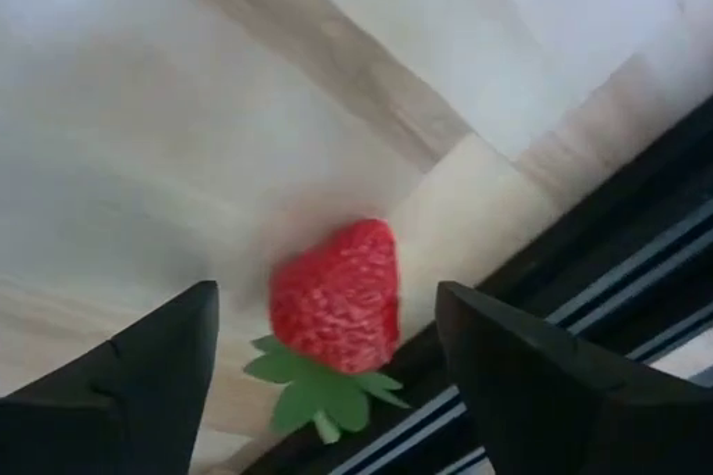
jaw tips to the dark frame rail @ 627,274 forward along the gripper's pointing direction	13 mm
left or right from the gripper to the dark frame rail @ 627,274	right
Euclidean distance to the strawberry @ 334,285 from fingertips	15 mm
